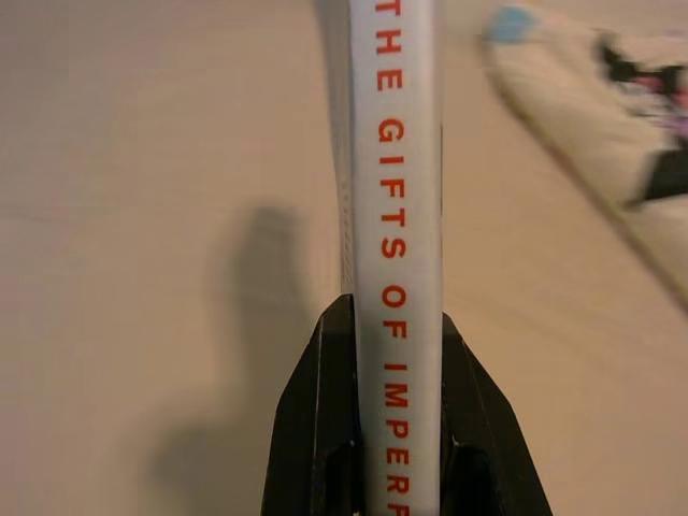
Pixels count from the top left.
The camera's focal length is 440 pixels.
* **far object the white book at (397, 215) vs the surface at (543, 314):** The surface at (543, 314)
* **real distance the white book at (397, 215) to the surface at (470, 30):** 0.933 m
* **straight-line distance the surface at (382, 474) to the surface at (272, 466):** 0.017 m
* **the surface at (393, 34) → the surface at (343, 431) length:** 0.059 m
